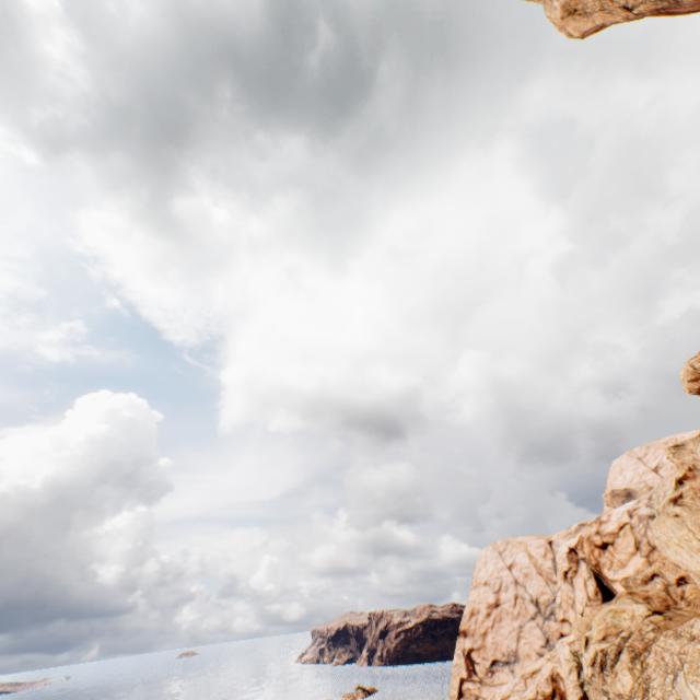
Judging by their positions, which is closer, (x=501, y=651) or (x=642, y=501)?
(x=642, y=501)

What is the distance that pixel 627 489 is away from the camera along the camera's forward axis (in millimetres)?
71812

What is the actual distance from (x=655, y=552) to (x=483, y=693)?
4524 cm

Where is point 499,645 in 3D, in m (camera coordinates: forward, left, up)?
(74.31, -31.70, -62.82)

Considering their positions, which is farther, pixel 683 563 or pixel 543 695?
pixel 543 695

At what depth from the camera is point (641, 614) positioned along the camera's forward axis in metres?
38.3

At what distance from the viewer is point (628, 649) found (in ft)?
117

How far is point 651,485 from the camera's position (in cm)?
6994

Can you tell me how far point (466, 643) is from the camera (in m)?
78.1

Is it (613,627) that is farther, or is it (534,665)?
(534,665)

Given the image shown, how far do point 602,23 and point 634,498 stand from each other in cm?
8154

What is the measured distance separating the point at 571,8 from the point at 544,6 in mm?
2200

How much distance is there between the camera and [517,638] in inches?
2840

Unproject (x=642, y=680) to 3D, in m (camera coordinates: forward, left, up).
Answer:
(32.88, -27.48, -31.08)

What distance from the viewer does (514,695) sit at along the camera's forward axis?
2073 inches

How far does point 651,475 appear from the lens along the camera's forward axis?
233 ft

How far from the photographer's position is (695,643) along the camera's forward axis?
32.2 m

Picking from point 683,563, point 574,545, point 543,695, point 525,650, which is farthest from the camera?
point 525,650

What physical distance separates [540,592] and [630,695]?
4719 centimetres

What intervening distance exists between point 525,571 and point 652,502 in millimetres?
38028

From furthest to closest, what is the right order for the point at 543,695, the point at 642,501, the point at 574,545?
the point at 574,545, the point at 642,501, the point at 543,695

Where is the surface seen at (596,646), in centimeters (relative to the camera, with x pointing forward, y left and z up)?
(3788, -2669, -3213)

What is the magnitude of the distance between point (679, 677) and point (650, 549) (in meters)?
21.1
